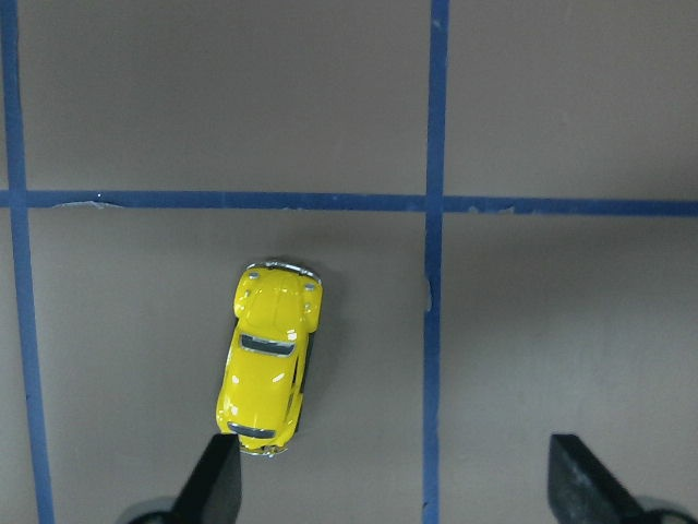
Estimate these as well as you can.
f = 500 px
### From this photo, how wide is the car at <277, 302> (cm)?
Approx. 4.3 cm.

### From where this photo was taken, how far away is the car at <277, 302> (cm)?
Approx. 26.6 cm.

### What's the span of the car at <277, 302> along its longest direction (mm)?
Approx. 107 mm.

